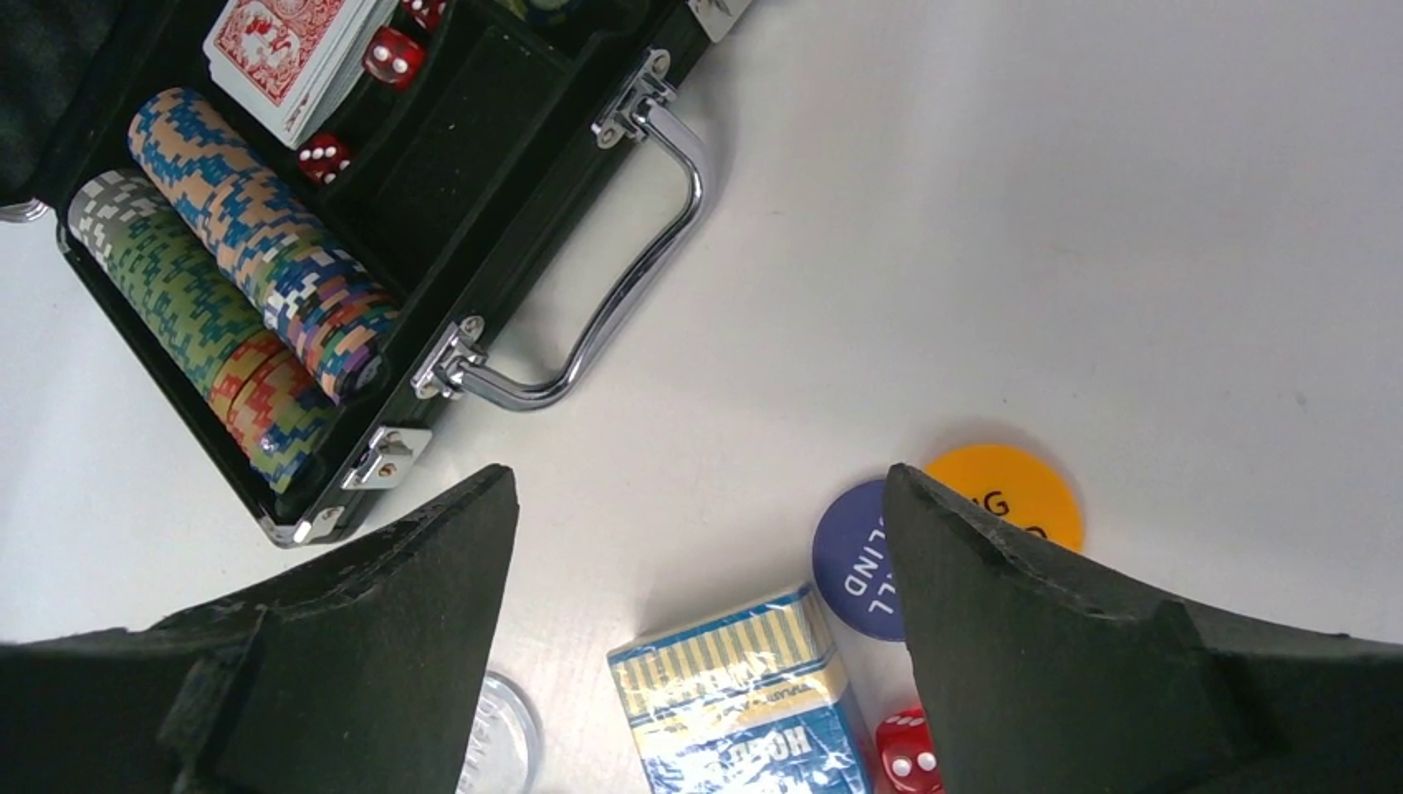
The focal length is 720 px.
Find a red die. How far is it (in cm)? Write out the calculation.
Location: (392, 62)
Edges: (368, 45), (417, 69)
Size in the image = sqrt((417 - 368)^2 + (69 - 45)^2) = 55 px
Real size ≈ 1.9 cm
Depth = focal length * real size / size in the image = 720 * 1.9 / 55 = 24.9 cm
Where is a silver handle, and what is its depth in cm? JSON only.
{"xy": [455, 373], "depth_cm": 23.7}
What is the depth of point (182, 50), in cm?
29.6
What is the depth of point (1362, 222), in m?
0.180
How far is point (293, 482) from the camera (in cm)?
24.9
